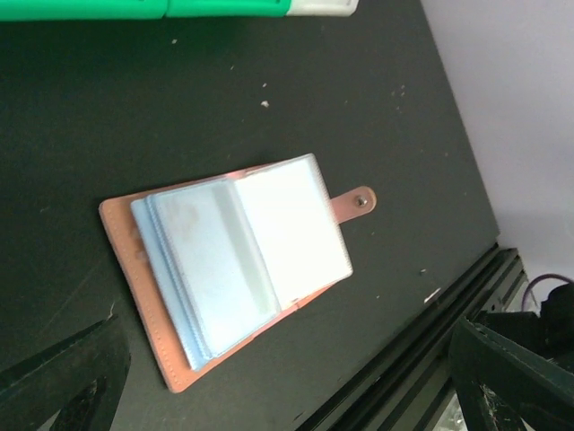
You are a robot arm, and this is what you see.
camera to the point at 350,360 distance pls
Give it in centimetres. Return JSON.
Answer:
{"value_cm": 27.9}
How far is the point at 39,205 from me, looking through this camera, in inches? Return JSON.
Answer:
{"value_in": 6.3}
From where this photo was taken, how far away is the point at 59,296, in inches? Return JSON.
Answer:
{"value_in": 6.2}
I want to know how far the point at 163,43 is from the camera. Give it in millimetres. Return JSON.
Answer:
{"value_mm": 229}
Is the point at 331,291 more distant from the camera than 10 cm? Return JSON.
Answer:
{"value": true}
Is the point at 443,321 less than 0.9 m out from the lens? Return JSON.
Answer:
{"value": true}
